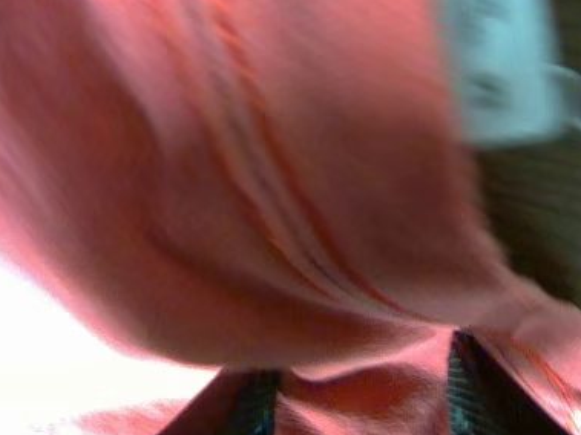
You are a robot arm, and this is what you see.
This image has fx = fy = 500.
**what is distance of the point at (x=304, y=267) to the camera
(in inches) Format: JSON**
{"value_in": 4}

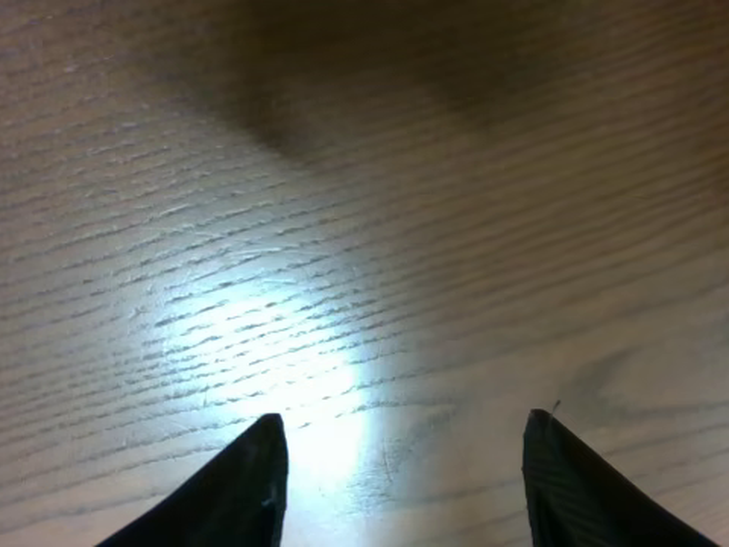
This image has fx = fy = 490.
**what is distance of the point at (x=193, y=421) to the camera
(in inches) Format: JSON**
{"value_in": 7}

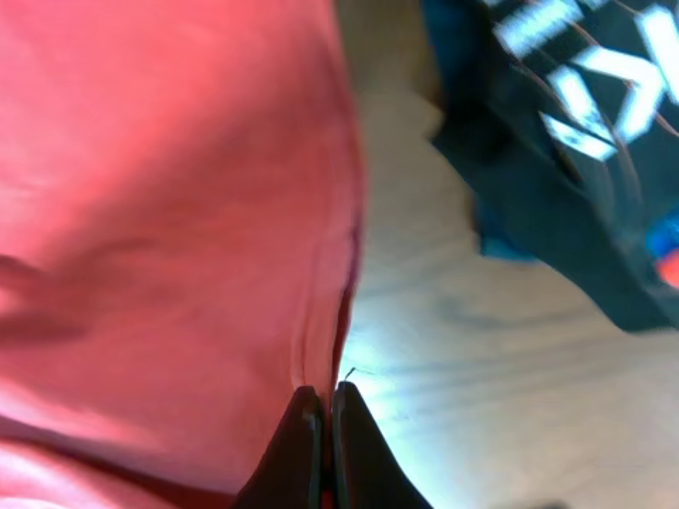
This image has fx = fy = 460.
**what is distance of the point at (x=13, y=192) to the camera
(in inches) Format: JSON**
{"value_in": 9}

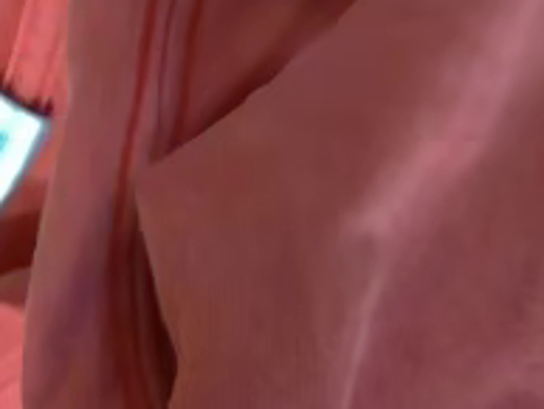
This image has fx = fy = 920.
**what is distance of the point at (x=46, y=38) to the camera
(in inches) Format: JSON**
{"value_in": 7}

